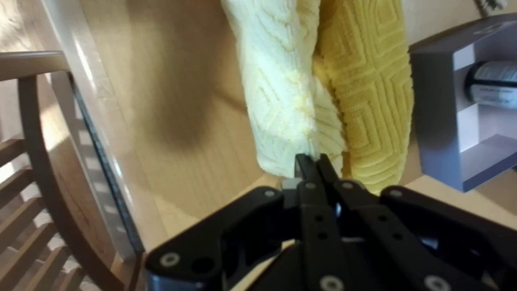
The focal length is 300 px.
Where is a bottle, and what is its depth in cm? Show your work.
Position in the image: (490, 82)
Opposite edges: (490, 61), (490, 105)
Apparent span = 105 - 61 = 44 px
Actual span ≈ 4.8 cm
Depth = focal length * actual span / apparent span = 300 * 4.8 / 44 = 32.7 cm
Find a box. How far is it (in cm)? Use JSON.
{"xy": [465, 129], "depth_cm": 36.9}
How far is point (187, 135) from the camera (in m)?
0.26
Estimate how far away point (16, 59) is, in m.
0.37
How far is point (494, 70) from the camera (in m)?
0.32
